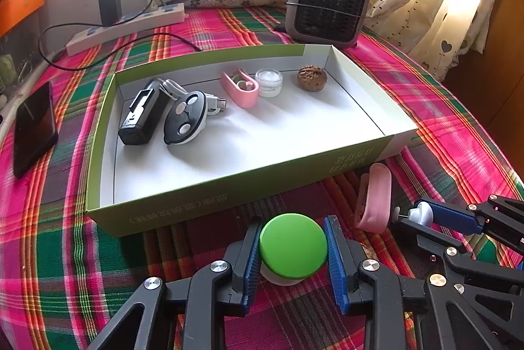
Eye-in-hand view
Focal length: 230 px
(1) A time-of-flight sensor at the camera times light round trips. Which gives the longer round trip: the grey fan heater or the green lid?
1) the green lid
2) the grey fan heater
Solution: 2
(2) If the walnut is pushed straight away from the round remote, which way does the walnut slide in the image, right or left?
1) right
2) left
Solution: 1
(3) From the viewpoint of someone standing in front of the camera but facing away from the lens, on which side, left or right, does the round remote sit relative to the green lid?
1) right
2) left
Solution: 2
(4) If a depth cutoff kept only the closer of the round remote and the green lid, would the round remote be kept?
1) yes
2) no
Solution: 2
